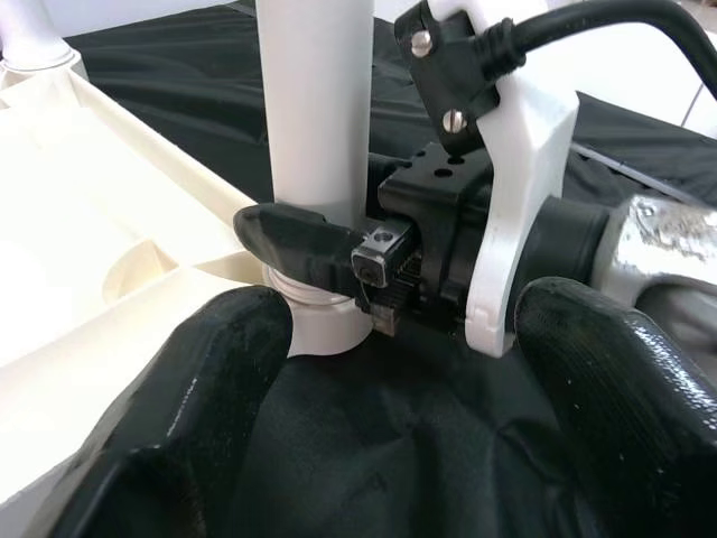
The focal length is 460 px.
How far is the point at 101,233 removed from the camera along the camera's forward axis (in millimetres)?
242

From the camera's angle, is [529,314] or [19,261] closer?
[529,314]

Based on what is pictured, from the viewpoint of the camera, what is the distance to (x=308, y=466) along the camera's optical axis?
0.568 feet

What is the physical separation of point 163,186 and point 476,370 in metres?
0.204

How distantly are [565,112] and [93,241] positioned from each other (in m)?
0.228

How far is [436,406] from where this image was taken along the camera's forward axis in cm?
19.0

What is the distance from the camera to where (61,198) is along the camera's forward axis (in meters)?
0.264

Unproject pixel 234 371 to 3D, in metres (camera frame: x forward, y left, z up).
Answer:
(0.071, 0.020, -0.016)

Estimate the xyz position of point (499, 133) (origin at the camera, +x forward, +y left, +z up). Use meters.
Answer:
(0.116, -0.034, 0.034)

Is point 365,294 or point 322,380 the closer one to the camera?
point 365,294

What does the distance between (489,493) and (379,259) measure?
98mm

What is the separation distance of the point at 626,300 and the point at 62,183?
0.994ft

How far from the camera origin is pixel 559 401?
0.271ft

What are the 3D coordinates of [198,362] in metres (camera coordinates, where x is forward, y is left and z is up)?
(0.065, 0.024, -0.013)

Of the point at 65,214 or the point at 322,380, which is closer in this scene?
the point at 322,380

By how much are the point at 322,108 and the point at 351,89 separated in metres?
0.012

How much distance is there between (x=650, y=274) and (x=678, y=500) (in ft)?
0.231

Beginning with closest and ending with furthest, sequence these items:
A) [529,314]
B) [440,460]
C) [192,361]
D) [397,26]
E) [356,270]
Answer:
[192,361] → [529,314] → [397,26] → [356,270] → [440,460]

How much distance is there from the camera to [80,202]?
0.262 meters

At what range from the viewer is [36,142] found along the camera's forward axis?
30.7 centimetres

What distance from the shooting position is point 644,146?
385 mm

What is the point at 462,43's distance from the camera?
10.5cm

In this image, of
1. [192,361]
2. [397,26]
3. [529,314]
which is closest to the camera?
[192,361]
